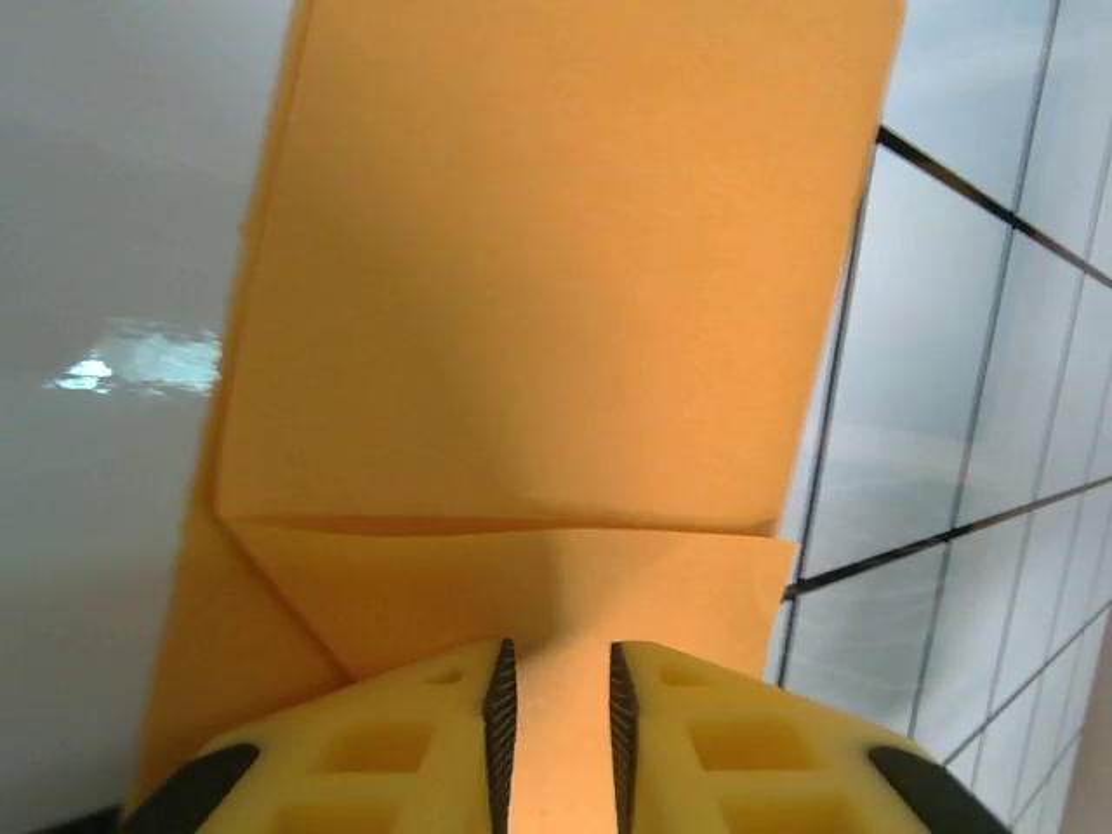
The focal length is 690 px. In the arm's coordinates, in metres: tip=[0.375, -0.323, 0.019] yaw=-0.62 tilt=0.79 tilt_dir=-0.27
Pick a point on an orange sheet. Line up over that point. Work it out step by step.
Orange sheet: at (549, 226)
Spot straight below the gripper: (523, 648)
Offset right in the picture ≈ 0.004 m
Offset up in the picture ≈ 0.060 m
Picture right, in the arm's axes = (cos(yaw), sin(yaw)) = (cos(-0.62), sin(-0.62)) = (0.814, -0.581)
Picture up, in the arm's axes = (-sin(yaw), cos(yaw)) = (0.581, 0.814)
Move = offset right × picture right + offset up × picture up = 0.004 × (0.814, -0.581) + 0.060 × (0.581, 0.814) = (0.038, 0.047) m
Goal = tip + move = (0.375, -0.323) + (0.038, 0.047) = (0.413, -0.276) m
Distance to move = √(0.038² + 0.047²) = 0.060 m
Lined up to begin with (within 0.02 m)? 0.060 ≥ 0.02, so no
